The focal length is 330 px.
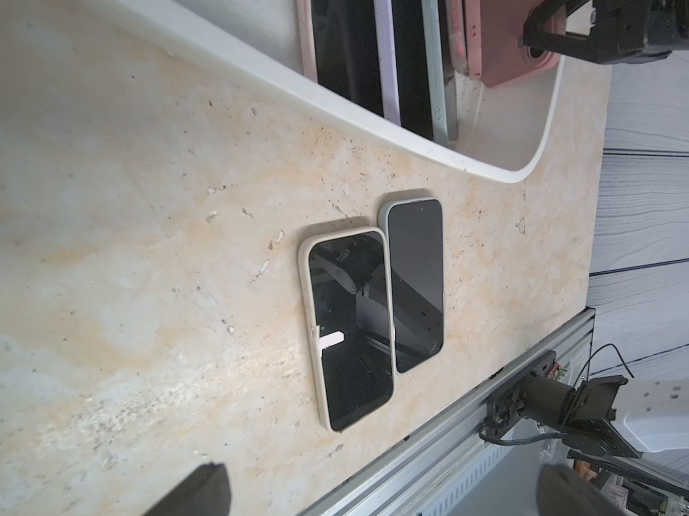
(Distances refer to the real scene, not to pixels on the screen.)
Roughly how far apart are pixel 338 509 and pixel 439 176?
29.5cm

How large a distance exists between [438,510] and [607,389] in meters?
0.25

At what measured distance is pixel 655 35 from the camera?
16.1 centimetres

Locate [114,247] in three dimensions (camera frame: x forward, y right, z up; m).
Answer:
(0.176, -0.113, 0.004)

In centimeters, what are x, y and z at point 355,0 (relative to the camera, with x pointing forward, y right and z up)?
(22.6, 0.9, 15.4)

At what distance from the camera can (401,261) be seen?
0.932 ft

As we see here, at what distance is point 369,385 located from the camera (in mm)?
274

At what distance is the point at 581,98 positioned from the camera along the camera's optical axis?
489mm

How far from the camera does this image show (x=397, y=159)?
0.28 m

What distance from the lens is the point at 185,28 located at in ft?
0.38

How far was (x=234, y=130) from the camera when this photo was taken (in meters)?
0.20

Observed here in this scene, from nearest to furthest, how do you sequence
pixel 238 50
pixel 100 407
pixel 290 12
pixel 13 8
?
pixel 238 50 → pixel 13 8 → pixel 100 407 → pixel 290 12

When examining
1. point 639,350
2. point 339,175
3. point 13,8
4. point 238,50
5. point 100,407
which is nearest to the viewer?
point 238,50

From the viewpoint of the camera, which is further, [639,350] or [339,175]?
[639,350]

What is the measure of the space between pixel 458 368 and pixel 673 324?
1.590 feet

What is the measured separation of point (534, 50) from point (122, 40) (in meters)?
0.26

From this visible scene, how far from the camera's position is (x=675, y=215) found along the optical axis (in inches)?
20.77

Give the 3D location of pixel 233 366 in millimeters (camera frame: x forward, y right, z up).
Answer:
(216, -70, -66)

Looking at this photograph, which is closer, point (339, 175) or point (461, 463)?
point (339, 175)

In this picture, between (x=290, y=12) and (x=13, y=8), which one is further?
(x=290, y=12)

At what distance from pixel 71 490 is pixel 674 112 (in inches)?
32.62

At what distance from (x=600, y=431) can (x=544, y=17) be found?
15.92 inches

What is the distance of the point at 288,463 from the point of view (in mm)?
247
